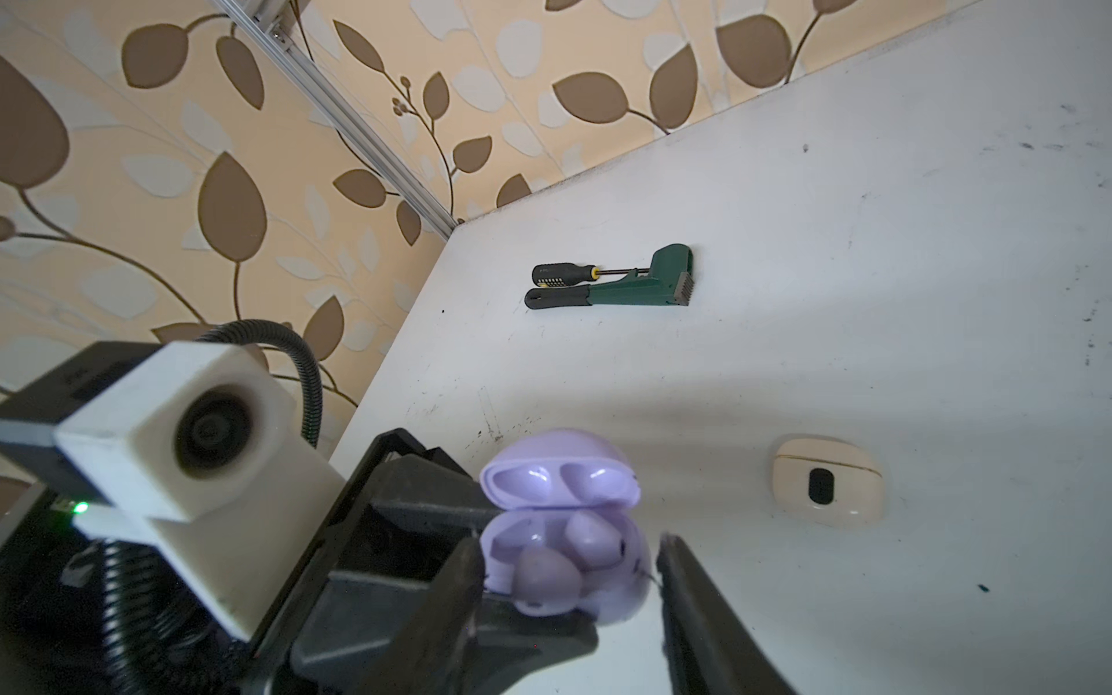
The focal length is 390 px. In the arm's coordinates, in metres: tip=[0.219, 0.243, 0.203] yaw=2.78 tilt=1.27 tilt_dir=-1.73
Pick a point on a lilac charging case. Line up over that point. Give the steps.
Lilac charging case: at (607, 593)
Spot straight below the gripper: (601, 578)
Gap right in the picture: about -0.001 m
Gap up in the picture: about -0.004 m
Picture right, in the arm's axes = (cos(yaw), sin(yaw)) = (cos(2.78), sin(2.78)) = (-0.935, 0.354)
Picture up, in the arm's axes = (-sin(yaw), cos(yaw)) = (-0.354, -0.935)
Move = gap right * picture right + gap up * picture up = -0.001 * (-0.935, 0.354) + (-0.004) * (-0.354, -0.935) = (0.002, 0.003) m
Goal = tip + move = (0.219, 0.243) + (0.002, 0.003) = (0.221, 0.246) m
Length of the move = sqrt(0.002^2 + 0.003^2) = 0.004 m
Already lined up (within 0.02 m)? 0.004 < 0.02, so yes
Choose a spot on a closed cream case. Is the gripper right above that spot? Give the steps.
Closed cream case: at (827, 482)
Spot straight below the gripper: (601, 578)
Gap right in the picture: about 0.063 m
Gap up in the picture: about 0.069 m
Picture right, in the arm's axes = (cos(yaw), sin(yaw)) = (cos(2.78), sin(2.78)) = (-0.935, 0.354)
Picture up, in the arm's axes = (-sin(yaw), cos(yaw)) = (-0.354, -0.935)
Move = gap right * picture right + gap up * picture up = 0.063 * (-0.935, 0.354) + 0.069 * (-0.354, -0.935) = (-0.083, -0.042) m
Goal = tip + move = (0.219, 0.243) + (-0.083, -0.042) = (0.136, 0.201) m
Length of the move = sqrt((-0.083)^2 + (-0.042)^2) = 0.093 m
Lined up (within 0.02 m)? 0.093 >= 0.02, so no
